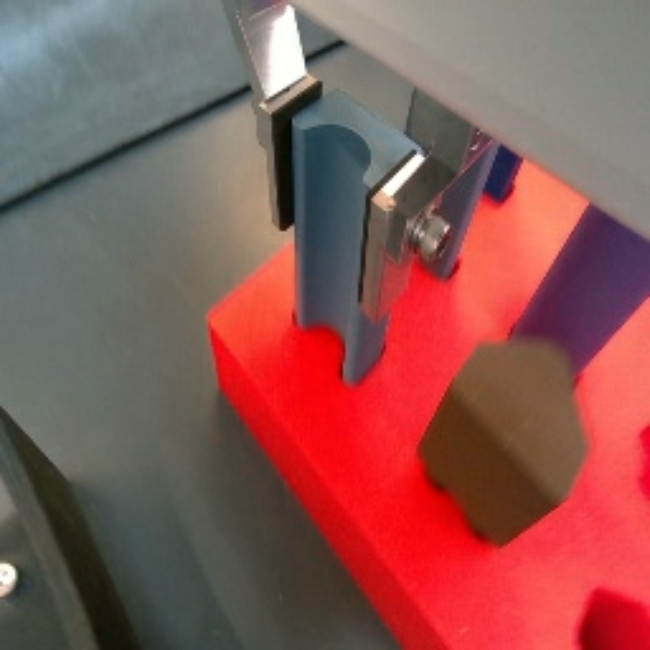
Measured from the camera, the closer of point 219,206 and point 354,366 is point 354,366.
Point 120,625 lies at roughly 0.158 metres from the camera.
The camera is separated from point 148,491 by 0.198 metres.
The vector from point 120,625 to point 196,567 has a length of 0.036 metres.
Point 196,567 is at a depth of 0.185 metres.
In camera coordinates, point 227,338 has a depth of 0.184 metres.
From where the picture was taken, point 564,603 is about 0.145 metres away.
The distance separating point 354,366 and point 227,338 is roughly 0.060 metres.
